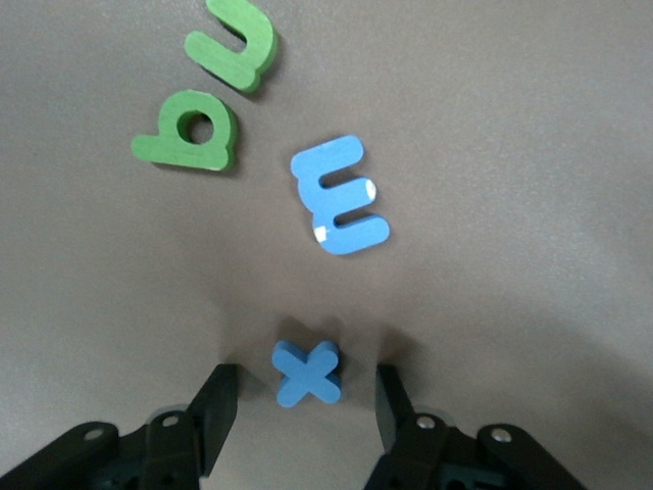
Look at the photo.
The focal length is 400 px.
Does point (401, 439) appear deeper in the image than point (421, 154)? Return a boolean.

false

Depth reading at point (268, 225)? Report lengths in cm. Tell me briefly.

13.9 centimetres, roughly.

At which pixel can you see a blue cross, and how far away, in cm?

(307, 373), 14.3 centimetres

